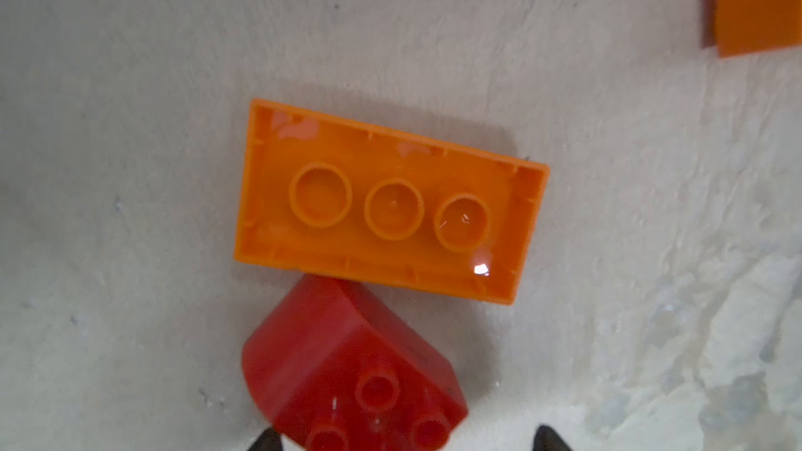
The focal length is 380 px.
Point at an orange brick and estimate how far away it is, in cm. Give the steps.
Position in the image: (368, 203)
Endpoints: (243, 178), (528, 244)
Apparent span = √((528 − 243)² + (244 − 178)²) = 293 px
Real span ≈ 6.3 cm
Distance = focal length × real span / apparent span = 380 × 6.3 / 293 = 8.2 cm
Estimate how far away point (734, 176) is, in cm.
10.5
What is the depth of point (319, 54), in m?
0.085
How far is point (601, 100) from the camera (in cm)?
9.5
